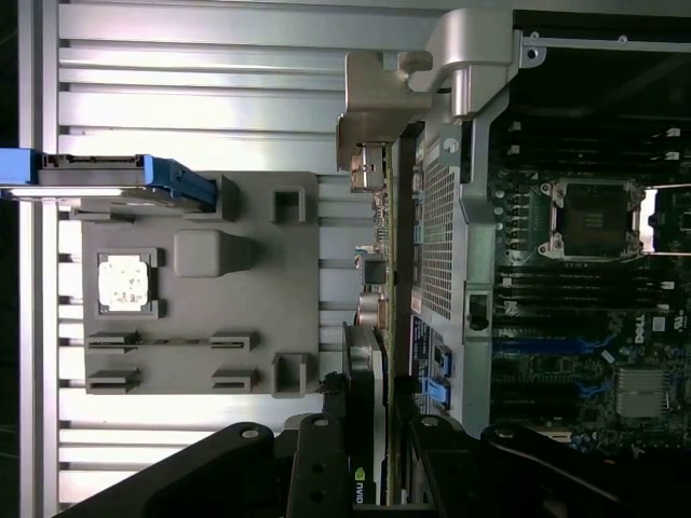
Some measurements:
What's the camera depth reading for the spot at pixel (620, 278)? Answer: 388 mm.
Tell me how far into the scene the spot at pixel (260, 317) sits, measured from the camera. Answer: 398 mm.
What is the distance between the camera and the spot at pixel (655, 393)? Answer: 391 mm.
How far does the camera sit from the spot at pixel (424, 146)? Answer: 348 mm.
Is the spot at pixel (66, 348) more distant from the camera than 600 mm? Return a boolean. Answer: False
